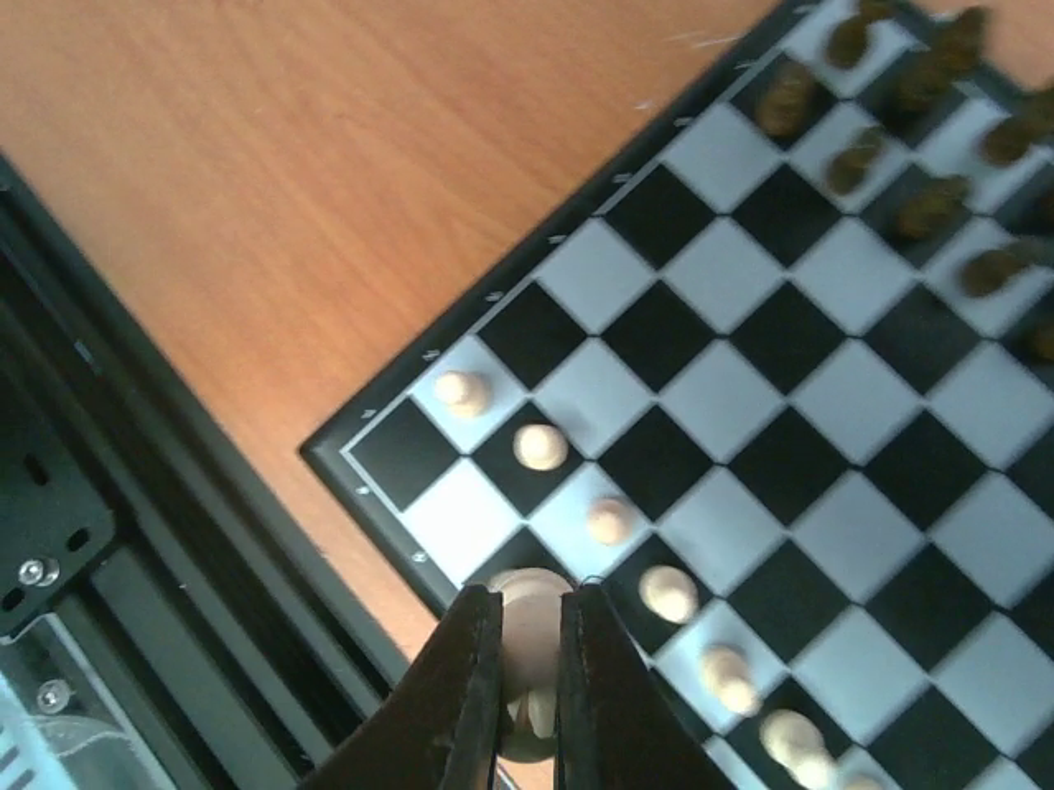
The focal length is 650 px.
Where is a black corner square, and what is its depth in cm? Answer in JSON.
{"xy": [532, 336], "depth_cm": 23.5}
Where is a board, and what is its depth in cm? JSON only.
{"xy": [817, 423], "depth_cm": 22.1}
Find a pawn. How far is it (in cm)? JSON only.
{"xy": [847, 171], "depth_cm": 22.5}
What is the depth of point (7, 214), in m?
0.289
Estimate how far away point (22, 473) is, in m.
0.256
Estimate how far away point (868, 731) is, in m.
0.207
